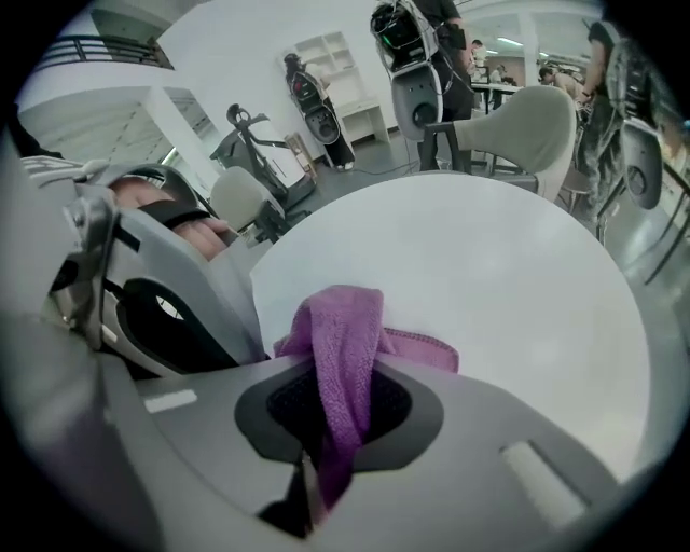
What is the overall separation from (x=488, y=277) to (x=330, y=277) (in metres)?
0.16

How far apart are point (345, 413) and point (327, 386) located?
0.02 m

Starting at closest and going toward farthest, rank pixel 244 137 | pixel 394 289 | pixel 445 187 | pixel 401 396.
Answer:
pixel 401 396 → pixel 394 289 → pixel 445 187 → pixel 244 137

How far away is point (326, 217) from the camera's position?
23.7 cm

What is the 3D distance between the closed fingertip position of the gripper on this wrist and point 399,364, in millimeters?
46

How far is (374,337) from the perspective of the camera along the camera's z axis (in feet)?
0.30

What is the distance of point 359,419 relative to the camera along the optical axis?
2.84 inches

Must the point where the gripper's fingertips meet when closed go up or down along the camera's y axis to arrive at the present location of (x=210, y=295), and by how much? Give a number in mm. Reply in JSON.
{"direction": "up", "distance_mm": 43}

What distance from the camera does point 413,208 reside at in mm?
187

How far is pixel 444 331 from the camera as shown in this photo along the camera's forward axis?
11.4 centimetres

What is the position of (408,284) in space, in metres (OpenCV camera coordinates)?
(0.060, 0.013, 0.146)

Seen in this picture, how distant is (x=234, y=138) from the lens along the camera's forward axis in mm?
1176

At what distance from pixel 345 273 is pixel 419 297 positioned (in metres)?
0.08

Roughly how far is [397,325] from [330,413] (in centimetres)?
8.7

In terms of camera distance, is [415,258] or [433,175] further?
[433,175]

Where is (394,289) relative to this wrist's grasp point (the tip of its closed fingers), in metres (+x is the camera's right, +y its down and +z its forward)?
(0.054, -0.035, 0.043)

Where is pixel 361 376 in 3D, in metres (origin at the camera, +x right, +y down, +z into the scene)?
(0.010, 0.058, 0.079)

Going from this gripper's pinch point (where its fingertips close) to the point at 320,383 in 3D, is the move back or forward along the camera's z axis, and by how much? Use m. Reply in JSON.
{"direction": "back", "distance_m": 0.030}

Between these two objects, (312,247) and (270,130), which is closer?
(312,247)

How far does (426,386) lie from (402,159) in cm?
233.9

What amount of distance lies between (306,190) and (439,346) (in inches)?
81.89

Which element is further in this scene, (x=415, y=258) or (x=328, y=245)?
(x=328, y=245)

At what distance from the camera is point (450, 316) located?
0.12 meters

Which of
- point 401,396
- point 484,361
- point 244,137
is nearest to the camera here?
point 401,396

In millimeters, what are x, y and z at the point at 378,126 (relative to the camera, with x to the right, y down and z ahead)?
(550, -2262, 2059)

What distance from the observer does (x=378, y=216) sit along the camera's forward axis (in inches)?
7.92

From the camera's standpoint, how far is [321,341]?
0.09 meters
